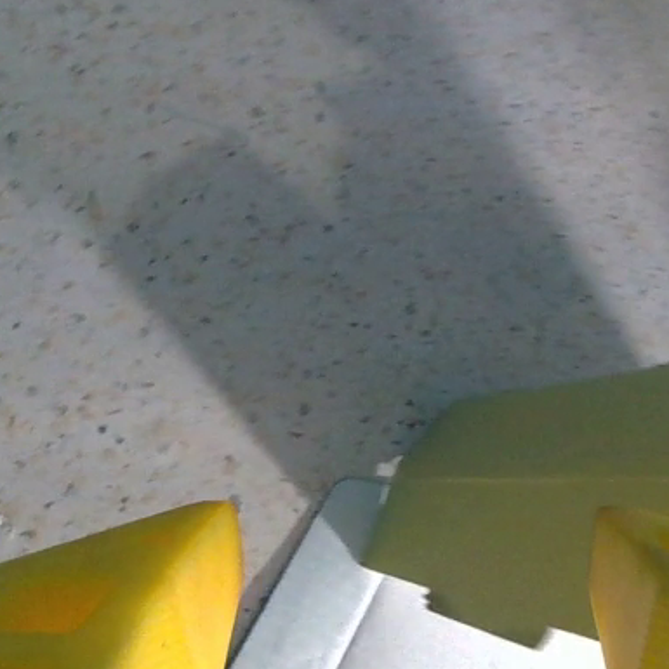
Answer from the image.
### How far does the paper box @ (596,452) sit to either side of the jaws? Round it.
4 centimetres right or so.

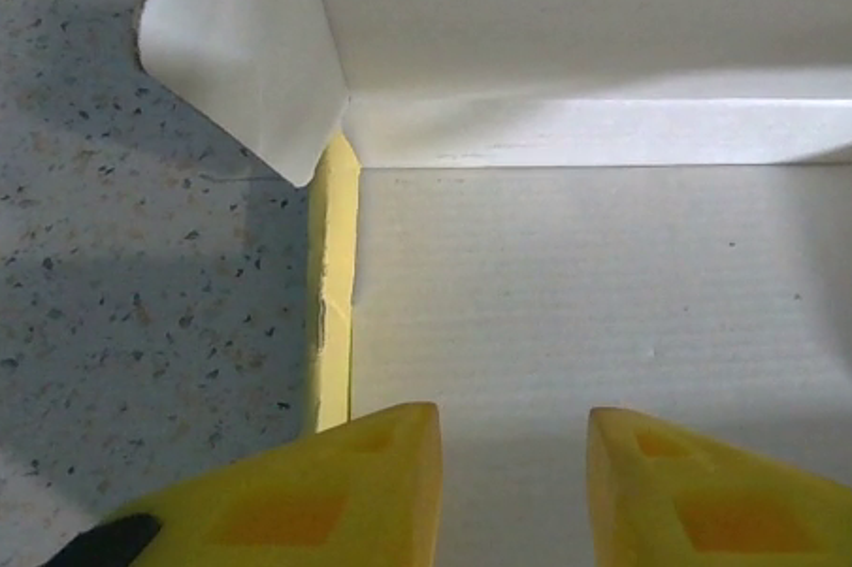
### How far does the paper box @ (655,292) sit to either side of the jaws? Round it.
4 centimetres right or so.

